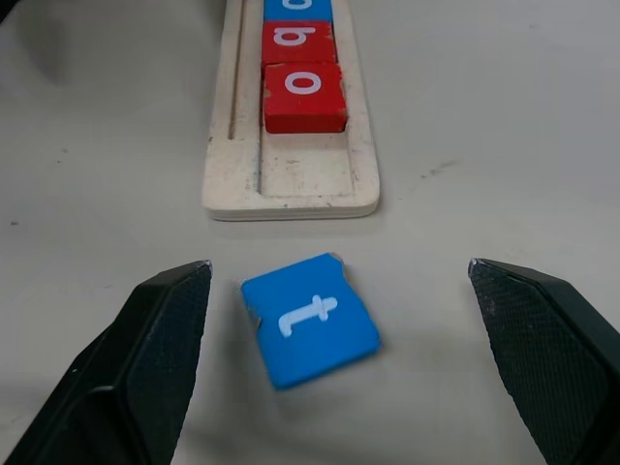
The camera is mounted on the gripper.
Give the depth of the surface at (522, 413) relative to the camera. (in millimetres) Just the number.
77
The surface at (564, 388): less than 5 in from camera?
yes
